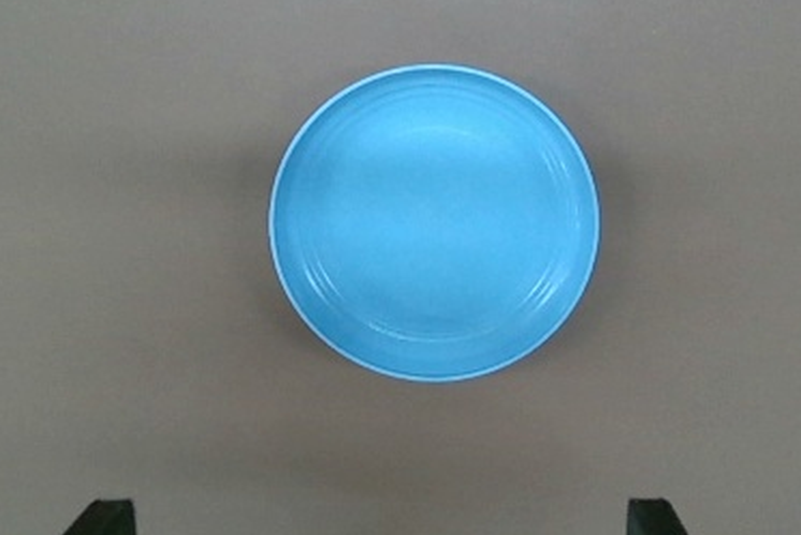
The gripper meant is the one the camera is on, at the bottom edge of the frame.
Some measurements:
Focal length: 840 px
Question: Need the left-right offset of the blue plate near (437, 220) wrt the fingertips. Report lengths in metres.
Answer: 0.010 metres to the right, roughly.

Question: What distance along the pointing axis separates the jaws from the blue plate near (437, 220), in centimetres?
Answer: Approx. 35.5 centimetres.

